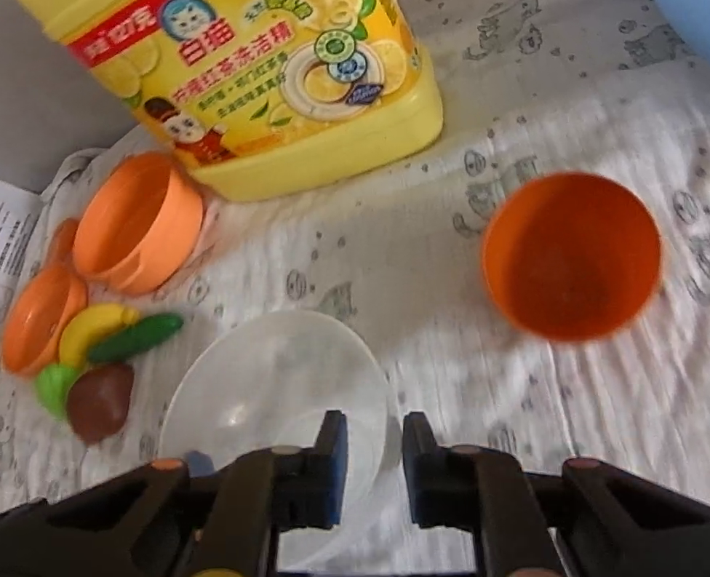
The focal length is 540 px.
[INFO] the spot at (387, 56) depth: 8.9 inches
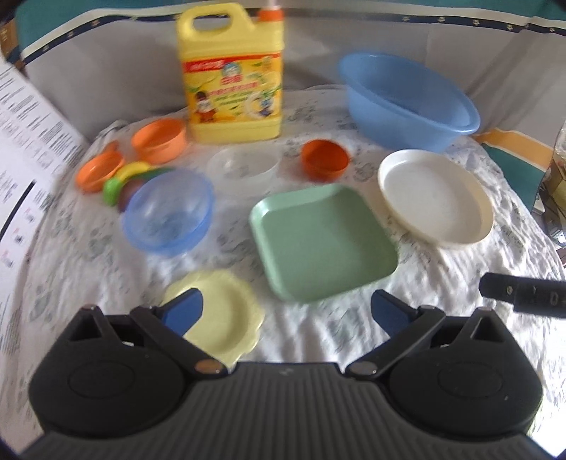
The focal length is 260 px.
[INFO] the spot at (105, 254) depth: 10.5 inches
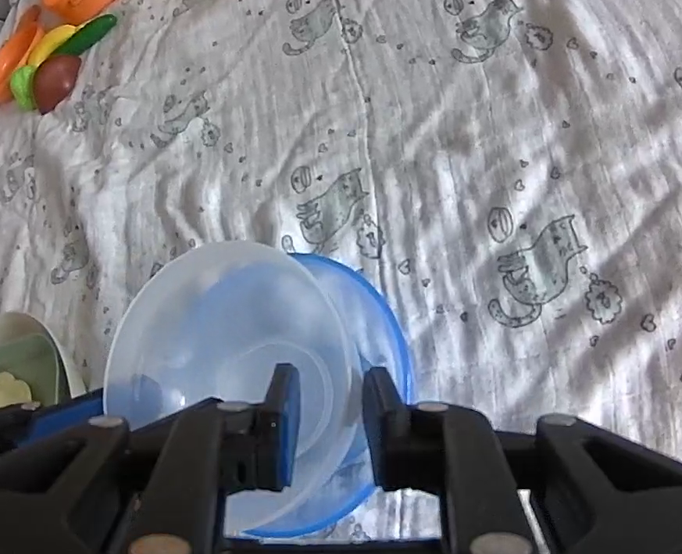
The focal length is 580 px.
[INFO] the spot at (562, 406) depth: 7.7 inches
